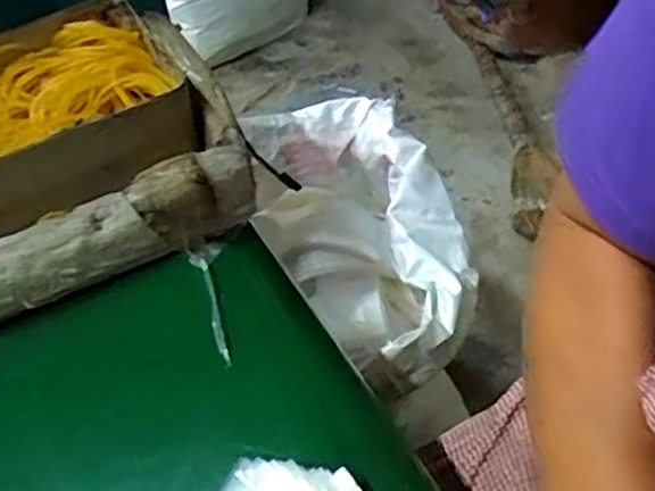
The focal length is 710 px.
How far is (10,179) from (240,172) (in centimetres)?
11.5

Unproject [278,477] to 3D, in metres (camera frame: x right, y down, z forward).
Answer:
(-0.021, 0.098, 0.300)

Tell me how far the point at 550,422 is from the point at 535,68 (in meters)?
1.275

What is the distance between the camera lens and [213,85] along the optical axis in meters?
0.410

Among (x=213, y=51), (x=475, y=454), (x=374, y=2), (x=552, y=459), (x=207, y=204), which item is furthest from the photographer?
(x=374, y=2)

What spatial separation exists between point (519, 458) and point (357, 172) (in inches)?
17.86

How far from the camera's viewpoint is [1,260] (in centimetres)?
35.1

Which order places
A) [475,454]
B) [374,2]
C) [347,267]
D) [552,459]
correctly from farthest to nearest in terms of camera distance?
[374,2]
[347,267]
[475,454]
[552,459]

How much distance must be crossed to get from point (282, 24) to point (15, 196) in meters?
1.261

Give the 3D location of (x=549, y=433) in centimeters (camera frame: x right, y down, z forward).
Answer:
(9.2, 7.8, 29.5)

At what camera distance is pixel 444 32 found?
4.976 feet

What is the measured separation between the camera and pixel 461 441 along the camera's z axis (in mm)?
488

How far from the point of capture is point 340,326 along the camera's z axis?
28.33 inches

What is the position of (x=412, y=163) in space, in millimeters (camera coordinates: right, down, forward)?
(85, -83, 714)

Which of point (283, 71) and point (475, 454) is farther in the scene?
point (283, 71)

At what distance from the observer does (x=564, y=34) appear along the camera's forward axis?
137.3 cm

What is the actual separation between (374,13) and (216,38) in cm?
37.1

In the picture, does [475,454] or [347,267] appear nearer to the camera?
[475,454]

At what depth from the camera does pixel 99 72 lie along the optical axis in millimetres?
390

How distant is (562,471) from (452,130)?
1156mm

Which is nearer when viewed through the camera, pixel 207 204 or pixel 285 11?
pixel 207 204

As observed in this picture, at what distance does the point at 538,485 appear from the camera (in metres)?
0.437

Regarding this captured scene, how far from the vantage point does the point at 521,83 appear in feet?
4.669
